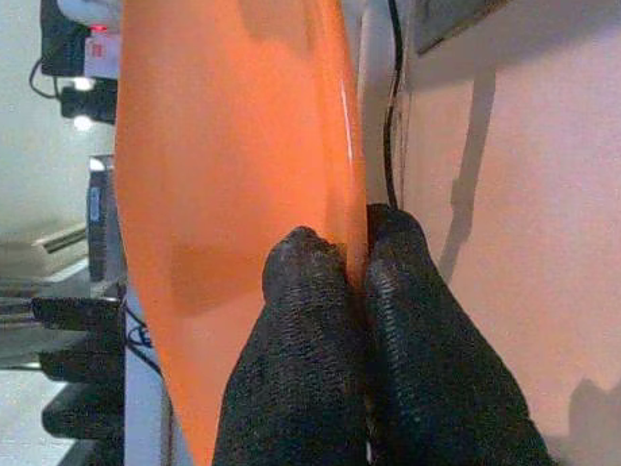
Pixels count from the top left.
<question>For this image, determine the depth of pixel x=528, y=99.
Options: 197 millimetres | 127 millimetres</question>
<answer>197 millimetres</answer>
<question>Judging from the image, how far is pixel x=539, y=188 from pixel x=528, y=99?
Options: 20 millimetres | 66 millimetres | 120 millimetres | 37 millimetres</question>
<answer>37 millimetres</answer>
<question>Not the pixel distance, the real one: how far is pixel x=420, y=47 from pixel x=161, y=19?
Options: 129 millimetres | 412 millimetres | 231 millimetres | 72 millimetres</question>
<answer>231 millimetres</answer>
<question>Distance of pixel x=89, y=10 from the lens?
Options: 470 millimetres | 927 millimetres</question>
<answer>470 millimetres</answer>
<question>What depth does the camera see pixel x=189, y=319 at?
Options: 107 millimetres | 216 millimetres</question>
<answer>216 millimetres</answer>
